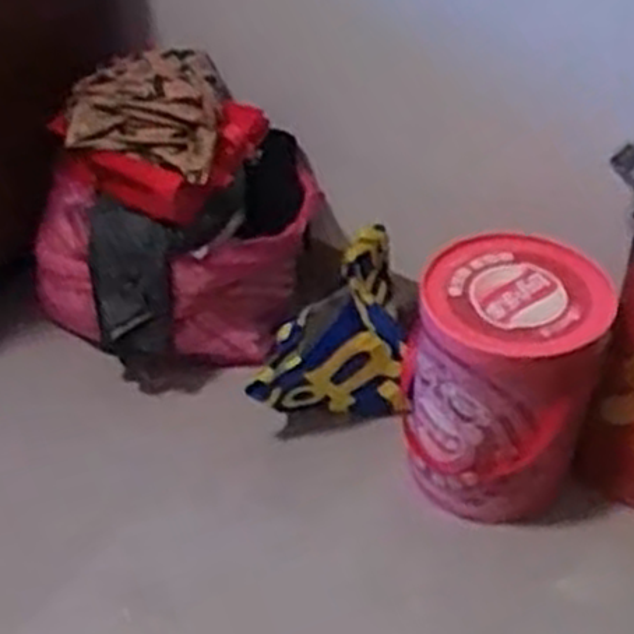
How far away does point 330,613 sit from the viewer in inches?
74.83

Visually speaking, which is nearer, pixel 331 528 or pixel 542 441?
pixel 542 441

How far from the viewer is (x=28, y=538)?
2.023 m

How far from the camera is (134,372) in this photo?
6.145ft

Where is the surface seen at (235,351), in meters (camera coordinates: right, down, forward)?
(-0.139, 0.058, 1.862)

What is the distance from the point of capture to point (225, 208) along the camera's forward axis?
68.15 inches

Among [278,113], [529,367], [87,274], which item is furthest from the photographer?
[278,113]

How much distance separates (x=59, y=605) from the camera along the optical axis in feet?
6.609

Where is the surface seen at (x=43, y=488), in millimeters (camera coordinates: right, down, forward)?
(-503, 315, 2001)

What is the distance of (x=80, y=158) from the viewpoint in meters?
1.753

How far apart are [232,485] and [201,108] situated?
65.7 centimetres

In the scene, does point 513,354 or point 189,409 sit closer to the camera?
point 513,354

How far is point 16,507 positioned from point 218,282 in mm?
620

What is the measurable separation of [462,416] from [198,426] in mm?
539

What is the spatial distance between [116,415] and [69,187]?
0.420 meters

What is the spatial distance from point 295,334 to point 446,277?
294mm

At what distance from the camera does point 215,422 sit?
1887 mm

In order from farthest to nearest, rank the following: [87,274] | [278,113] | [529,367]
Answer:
[278,113]
[87,274]
[529,367]

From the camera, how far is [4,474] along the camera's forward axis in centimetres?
201.8

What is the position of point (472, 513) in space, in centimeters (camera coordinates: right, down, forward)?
(23.0, 29.1, 163.9)

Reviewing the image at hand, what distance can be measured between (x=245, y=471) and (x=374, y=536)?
24.9 cm

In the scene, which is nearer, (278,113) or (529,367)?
(529,367)

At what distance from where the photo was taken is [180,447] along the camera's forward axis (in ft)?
6.268
